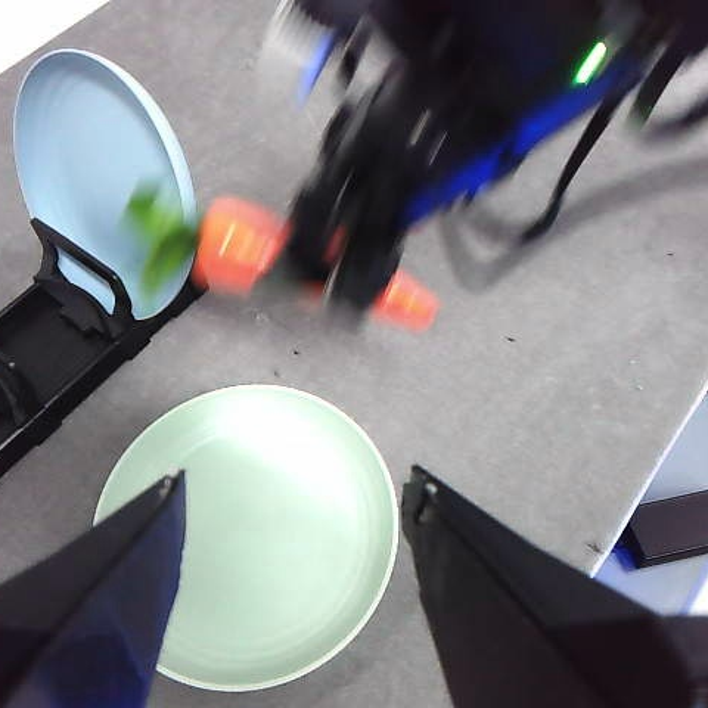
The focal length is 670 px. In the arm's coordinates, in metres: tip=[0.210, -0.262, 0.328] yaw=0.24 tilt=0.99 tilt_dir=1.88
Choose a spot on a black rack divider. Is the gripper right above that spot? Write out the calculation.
Black rack divider: pixel (9, 376)
Where the gripper would land: below the picture
Error right in the picture ≈ -0.252 m
Error up in the picture ≈ 0.234 m
Picture right, in the arm's axes = (cos(yaw), sin(yaw)) = (cos(0.24), sin(0.24)) = (0.971, 0.238)
Picture up, in the arm's axes = (-sin(yaw), cos(yaw)) = (-0.238, 0.971)
Move = error right × picture right + error up × picture up = -0.252 × (0.971, 0.238) + 0.234 × (-0.238, 0.971) = (-0.300, 0.167) m
Target = tip + move = (0.210, -0.262) + (-0.300, 0.167) = (-0.090, -0.095) m
Length of the move = √((-0.300)² + 0.167²) = 0.343 m
Lined up (within 0.02 m)? 0.343 ≥ 0.02, so no
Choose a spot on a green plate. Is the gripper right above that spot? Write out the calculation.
Green plate: pixel (291, 539)
Where the gripper would land: below the picture
Error right in the picture ≈ -0.040 m
Error up in the picture ≈ 0.107 m
Picture right, in the arm's axes = (cos(yaw), sin(yaw)) = (cos(0.24), sin(0.24)) = (0.971, 0.238)
Picture up, in the arm's axes = (-sin(yaw), cos(yaw)) = (-0.238, 0.971)
Move = error right × picture right + error up × picture up = -0.040 × (0.971, 0.238) + 0.107 × (-0.238, 0.971) = (-0.064, 0.094) m
Target = tip + move = (0.210, -0.262) + (-0.064, 0.094) = (0.146, -0.168) m
Length of the move = √((-0.064)² + 0.094²) = 0.114 m
Lined up (within 0.02 m)? 0.114 ≥ 0.02, so no
